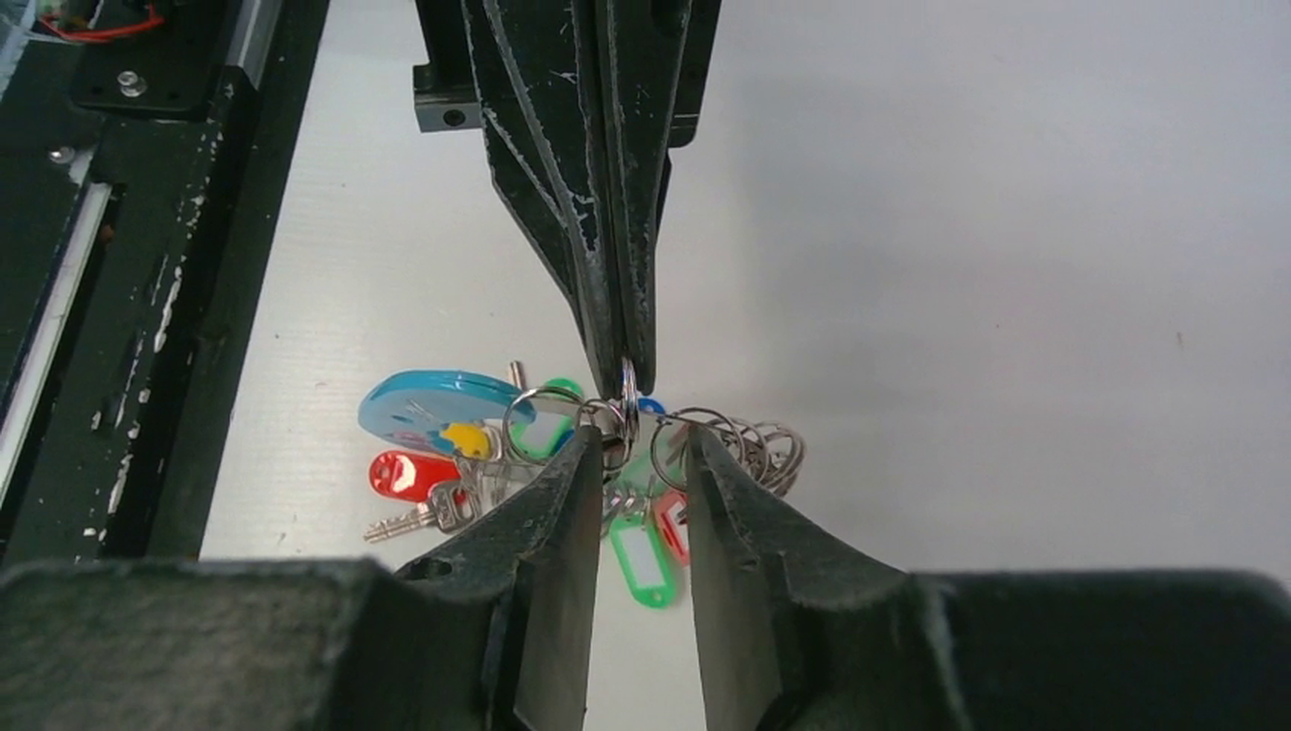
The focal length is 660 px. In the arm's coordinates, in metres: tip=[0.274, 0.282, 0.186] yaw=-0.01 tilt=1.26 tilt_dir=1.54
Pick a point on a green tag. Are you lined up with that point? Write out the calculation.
Green tag: pixel (634, 536)
Spot straight below the gripper: (620, 535)
Gap right in the image ≈ 0.005 m
Gap up in the image ≈ -0.002 m
Image right, in the arm's axes = (cos(yaw), sin(yaw)) = (cos(-0.01), sin(-0.01)) = (1.000, -0.010)
Image up, in the arm's axes = (-sin(yaw), cos(yaw)) = (0.010, 1.000)
Move = gap right × image right + gap up × image up = 0.005 × (1.000, -0.010) + (-0.002) × (0.010, 1.000) = (0.005, -0.002) m
Target = tip + move = (0.274, 0.282) + (0.005, -0.002) = (0.279, 0.280) m
Length of the move = √(0.005² + (-0.002)²) = 0.005 m
Lined up (within 0.02 m)? 0.005 < 0.02, so yes
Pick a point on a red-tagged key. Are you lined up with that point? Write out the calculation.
Red-tagged key: pixel (405, 475)
Spot straight below the gripper: (620, 535)
Gap right in the image ≈ -0.103 m
Gap up in the image ≈ 0.026 m
Image right, in the arm's axes = (cos(yaw), sin(yaw)) = (cos(-0.01), sin(-0.01)) = (1.000, -0.010)
Image up, in the arm's axes = (-sin(yaw), cos(yaw)) = (0.010, 1.000)
Move = gap right × image right + gap up × image up = -0.103 × (1.000, -0.010) + 0.026 × (0.010, 1.000) = (-0.103, 0.027) m
Target = tip + move = (0.274, 0.282) + (-0.103, 0.027) = (0.171, 0.309) m
Length of the move = √((-0.103)² + 0.027²) = 0.106 m
Lined up (within 0.02 m)? 0.106 ≥ 0.02, so no
